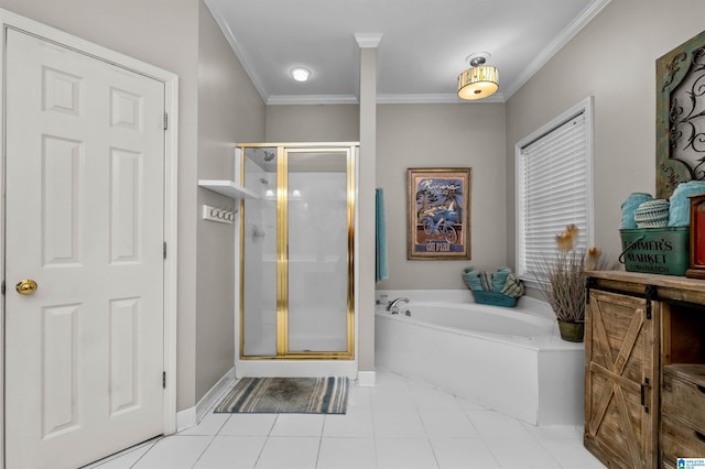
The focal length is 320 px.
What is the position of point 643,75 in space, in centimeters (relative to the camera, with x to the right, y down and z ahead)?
(161, -88, 174)

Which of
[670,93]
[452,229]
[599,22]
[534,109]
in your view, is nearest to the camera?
[670,93]

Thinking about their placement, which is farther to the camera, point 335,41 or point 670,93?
point 335,41

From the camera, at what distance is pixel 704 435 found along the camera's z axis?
1114 mm

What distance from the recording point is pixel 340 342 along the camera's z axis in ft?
8.57

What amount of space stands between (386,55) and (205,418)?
2988 mm

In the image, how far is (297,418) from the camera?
6.47 ft

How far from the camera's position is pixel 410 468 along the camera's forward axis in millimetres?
1523

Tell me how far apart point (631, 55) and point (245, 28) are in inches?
98.2

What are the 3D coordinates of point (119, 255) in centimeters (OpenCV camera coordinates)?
(-121, 11, 164)

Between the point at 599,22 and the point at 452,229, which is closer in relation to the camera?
the point at 599,22

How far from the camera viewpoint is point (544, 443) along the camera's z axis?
1.73m

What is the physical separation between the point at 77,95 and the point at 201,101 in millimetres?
586

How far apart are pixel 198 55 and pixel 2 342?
1.72 meters

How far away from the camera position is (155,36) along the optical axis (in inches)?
70.1

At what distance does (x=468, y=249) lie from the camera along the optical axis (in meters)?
3.31

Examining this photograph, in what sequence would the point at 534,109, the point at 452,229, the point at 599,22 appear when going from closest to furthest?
the point at 599,22 < the point at 534,109 < the point at 452,229

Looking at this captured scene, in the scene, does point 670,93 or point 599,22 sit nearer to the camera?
point 670,93

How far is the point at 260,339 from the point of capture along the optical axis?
8.51ft

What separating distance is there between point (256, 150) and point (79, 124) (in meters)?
1.19

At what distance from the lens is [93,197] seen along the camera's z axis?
156 centimetres

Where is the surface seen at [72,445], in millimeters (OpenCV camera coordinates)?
(-1339, 1007, 1508)

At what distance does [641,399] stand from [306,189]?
2.29m
